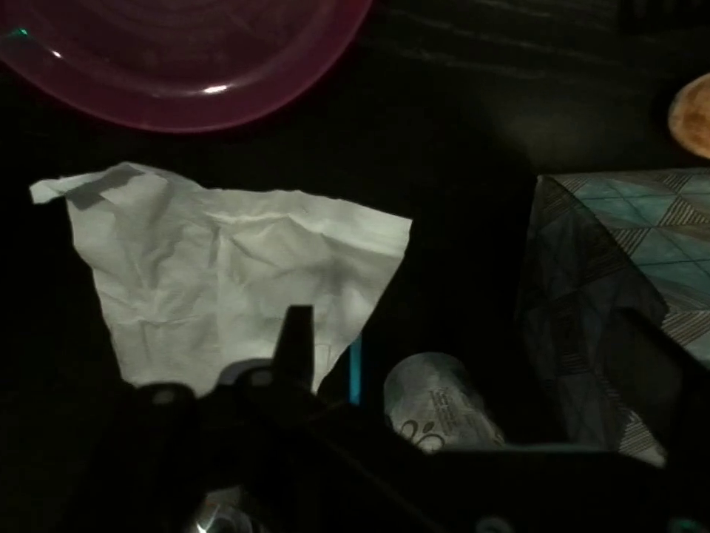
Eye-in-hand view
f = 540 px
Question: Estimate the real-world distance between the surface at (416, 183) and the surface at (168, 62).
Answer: 13.9 centimetres.

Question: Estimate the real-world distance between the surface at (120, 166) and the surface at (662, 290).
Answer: 23.9 centimetres.

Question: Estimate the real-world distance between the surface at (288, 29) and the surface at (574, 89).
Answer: 14.7 centimetres.

